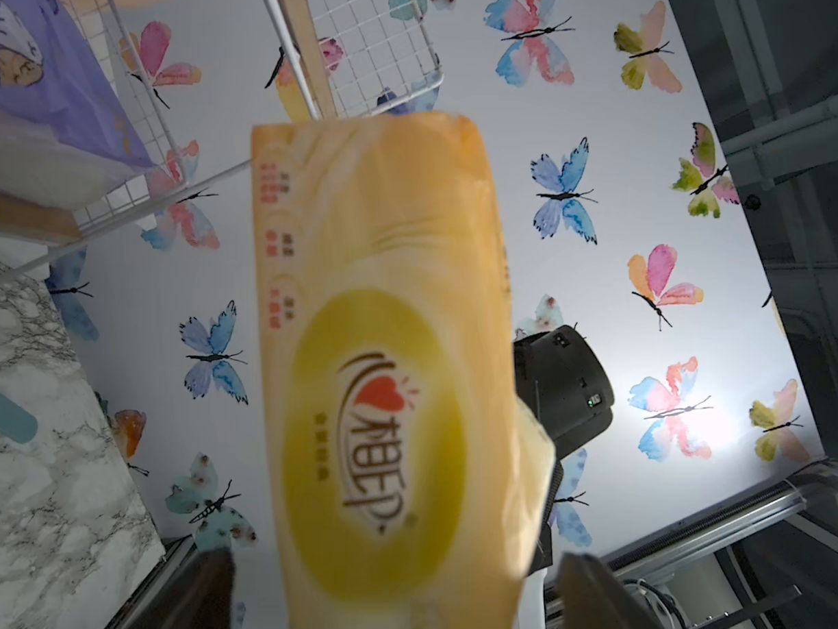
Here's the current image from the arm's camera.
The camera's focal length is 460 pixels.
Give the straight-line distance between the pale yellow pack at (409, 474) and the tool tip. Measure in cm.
3.1 centimetres
